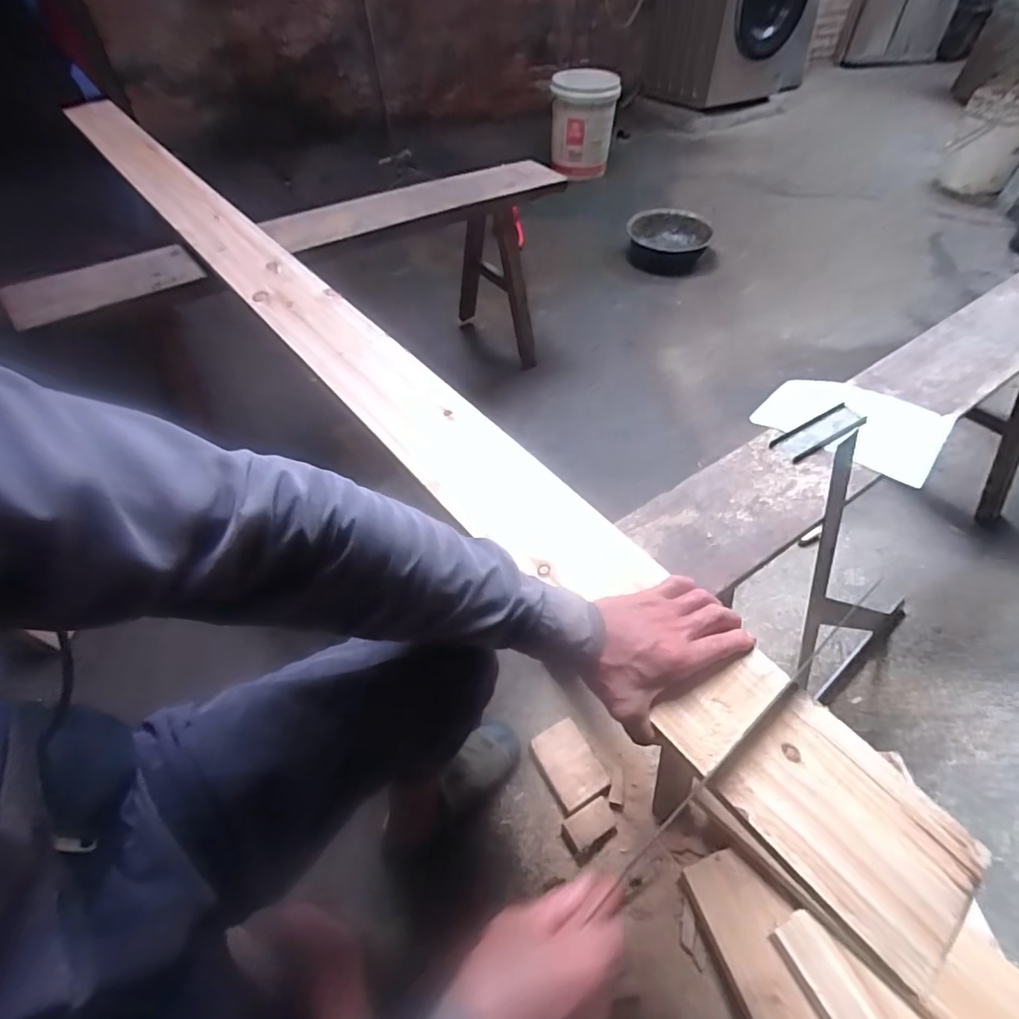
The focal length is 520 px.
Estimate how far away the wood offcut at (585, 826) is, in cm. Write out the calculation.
Opposite edges: (565, 843), (613, 812)
Real span ~ 8.7 cm
Span in pixels = sqrt((613 - 565)**2 + (843 - 812)**2) = 57 px
Depth = focal length * real span / span in pixels = 520 * 8.7 / 57 = 79.4 cm
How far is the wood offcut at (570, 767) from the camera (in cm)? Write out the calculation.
Opposite edges: (547, 728), (589, 802)
Real span ~ 14.1 cm
Span in pixels = sqrt((589 - 547)**2 + (802 - 728)**2) = 85 px
Depth = focal length * real span / span in pixels = 520 * 14.1 / 85 = 86.3 cm
